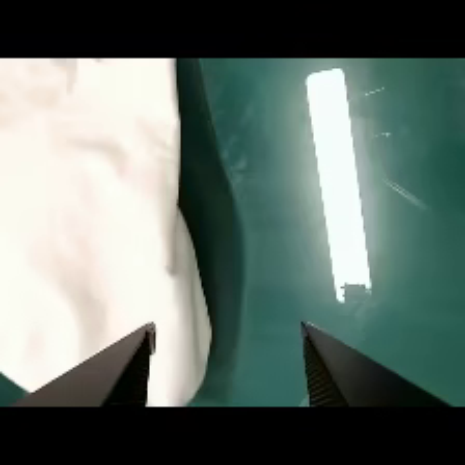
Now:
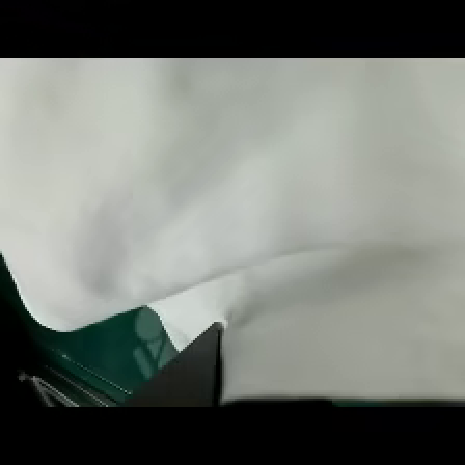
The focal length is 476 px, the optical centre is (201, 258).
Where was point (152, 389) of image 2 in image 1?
on the gripper
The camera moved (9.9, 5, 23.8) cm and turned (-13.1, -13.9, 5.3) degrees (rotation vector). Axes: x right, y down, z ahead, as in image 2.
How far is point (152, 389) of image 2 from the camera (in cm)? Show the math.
Same point in image 1: it moves with the camera, so can't triangulate
Estimated depth ≈ 13.7 cm
